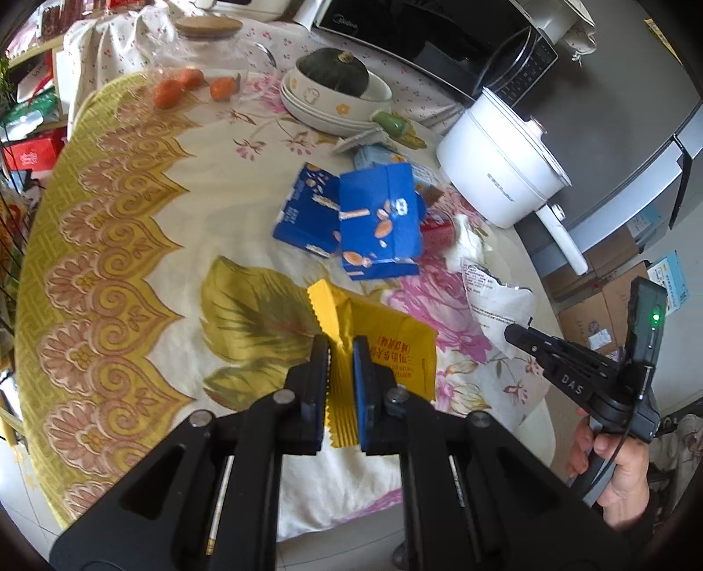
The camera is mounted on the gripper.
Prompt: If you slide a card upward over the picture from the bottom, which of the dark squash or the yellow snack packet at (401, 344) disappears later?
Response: The dark squash.

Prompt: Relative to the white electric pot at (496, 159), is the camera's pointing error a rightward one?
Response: No.

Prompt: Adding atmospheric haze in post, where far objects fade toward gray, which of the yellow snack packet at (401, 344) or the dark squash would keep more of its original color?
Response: The yellow snack packet.

